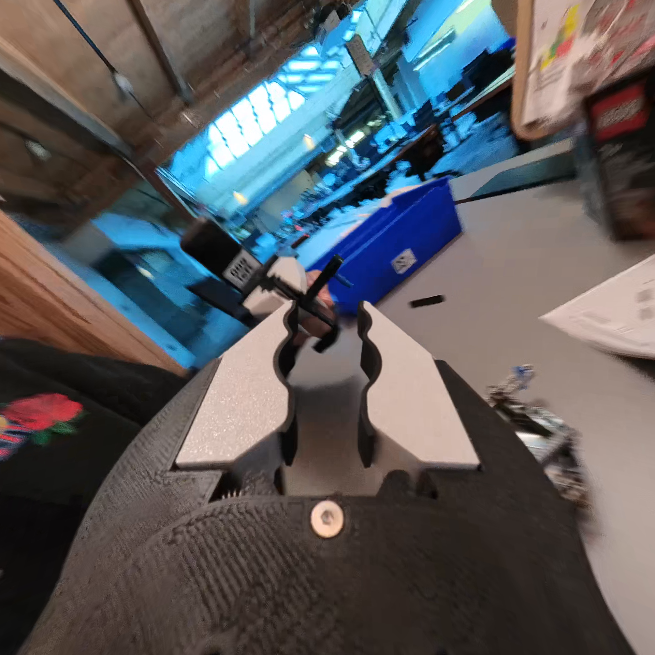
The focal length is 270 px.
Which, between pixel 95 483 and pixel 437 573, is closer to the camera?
pixel 437 573

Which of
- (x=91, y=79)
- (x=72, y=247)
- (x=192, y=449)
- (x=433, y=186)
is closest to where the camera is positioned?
(x=192, y=449)

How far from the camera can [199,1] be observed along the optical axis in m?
3.25

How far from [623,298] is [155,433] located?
0.33 meters

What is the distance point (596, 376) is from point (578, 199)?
30.9cm

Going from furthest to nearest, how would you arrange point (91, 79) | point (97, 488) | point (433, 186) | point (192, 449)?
1. point (91, 79)
2. point (433, 186)
3. point (97, 488)
4. point (192, 449)

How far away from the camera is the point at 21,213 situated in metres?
3.82

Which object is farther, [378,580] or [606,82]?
[606,82]

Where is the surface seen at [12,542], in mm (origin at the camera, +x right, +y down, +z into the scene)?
(-223, 152, 195)

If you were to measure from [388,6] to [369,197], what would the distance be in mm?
3741

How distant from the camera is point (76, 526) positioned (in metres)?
0.22

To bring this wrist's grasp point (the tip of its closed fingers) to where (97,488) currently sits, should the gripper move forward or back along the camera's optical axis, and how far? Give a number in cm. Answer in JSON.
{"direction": "forward", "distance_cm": 9.6}

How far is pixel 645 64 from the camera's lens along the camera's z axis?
0.19 m

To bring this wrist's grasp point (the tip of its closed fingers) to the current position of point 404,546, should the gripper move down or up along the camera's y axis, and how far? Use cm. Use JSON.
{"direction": "down", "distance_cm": 5.1}

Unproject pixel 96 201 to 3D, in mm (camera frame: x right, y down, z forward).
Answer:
(-3719, -2023, 4422)

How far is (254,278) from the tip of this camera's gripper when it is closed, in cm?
17.9

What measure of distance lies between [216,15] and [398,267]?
5.26m

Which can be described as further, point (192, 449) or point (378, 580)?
point (192, 449)

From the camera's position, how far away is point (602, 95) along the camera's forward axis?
21.5 centimetres

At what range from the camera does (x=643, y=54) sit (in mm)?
210

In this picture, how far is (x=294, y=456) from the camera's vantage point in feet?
1.07

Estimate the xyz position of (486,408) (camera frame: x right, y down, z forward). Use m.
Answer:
(0.044, 0.022, 0.076)

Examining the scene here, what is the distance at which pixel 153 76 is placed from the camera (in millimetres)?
3654

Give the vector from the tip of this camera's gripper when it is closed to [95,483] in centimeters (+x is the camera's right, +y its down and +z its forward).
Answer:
(-21.1, 15.6, 9.8)

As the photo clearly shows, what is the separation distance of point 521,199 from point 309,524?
602 mm

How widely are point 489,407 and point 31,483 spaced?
33.7 centimetres

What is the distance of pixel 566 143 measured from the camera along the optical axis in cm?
53.6
